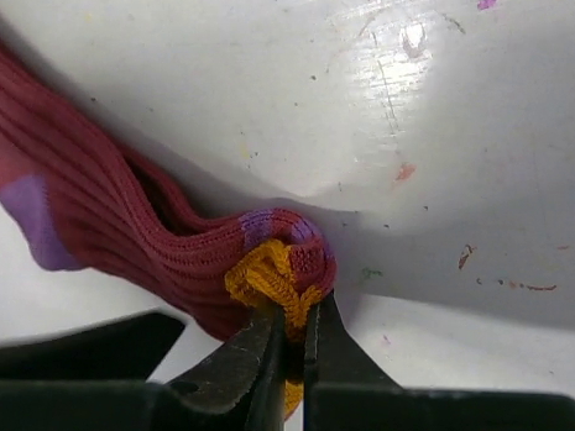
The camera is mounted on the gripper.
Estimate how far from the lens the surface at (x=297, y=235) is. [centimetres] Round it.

14 cm, roughly.

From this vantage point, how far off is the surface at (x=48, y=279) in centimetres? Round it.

Approximately 29 cm.

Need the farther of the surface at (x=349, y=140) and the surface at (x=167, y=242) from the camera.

the surface at (x=167, y=242)

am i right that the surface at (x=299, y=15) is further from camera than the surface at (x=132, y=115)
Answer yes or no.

No

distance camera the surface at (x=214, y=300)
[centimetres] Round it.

Its depth is about 16 cm.

